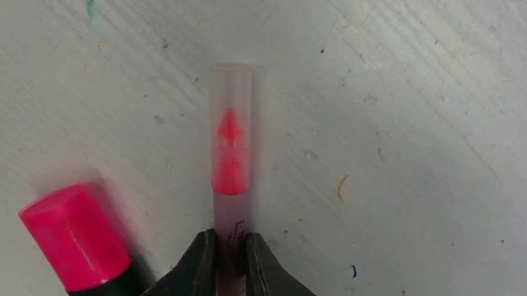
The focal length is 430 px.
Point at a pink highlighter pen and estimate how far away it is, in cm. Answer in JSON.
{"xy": [232, 86], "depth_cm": 12.9}
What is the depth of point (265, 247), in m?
0.128
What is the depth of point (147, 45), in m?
0.131
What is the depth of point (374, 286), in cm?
15.3
